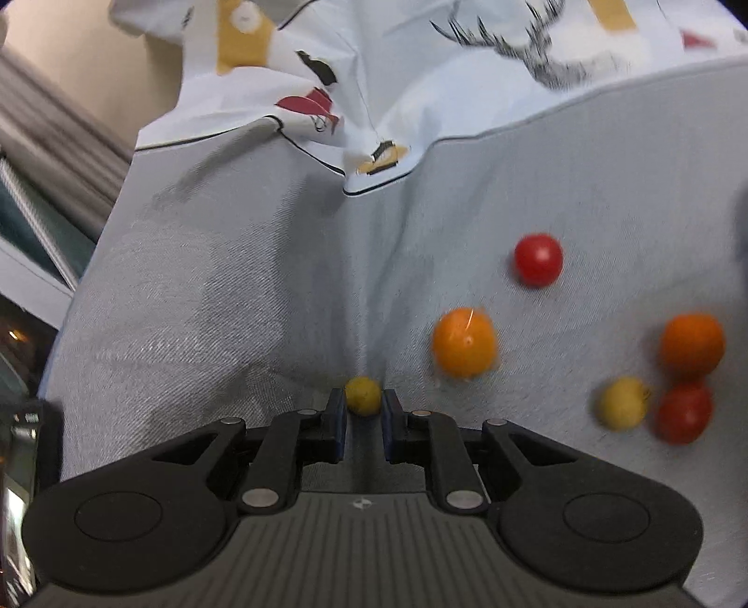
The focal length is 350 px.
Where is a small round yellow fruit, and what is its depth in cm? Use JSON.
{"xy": [363, 395], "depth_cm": 21.8}
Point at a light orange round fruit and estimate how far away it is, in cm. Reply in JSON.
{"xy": [464, 343], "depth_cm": 17.8}
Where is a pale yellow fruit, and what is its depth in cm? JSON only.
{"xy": [622, 403], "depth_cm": 12.8}
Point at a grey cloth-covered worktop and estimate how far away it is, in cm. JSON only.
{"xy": [211, 290], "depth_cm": 14.8}
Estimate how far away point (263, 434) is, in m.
0.095
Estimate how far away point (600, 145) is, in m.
0.215
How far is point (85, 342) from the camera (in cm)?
12.3
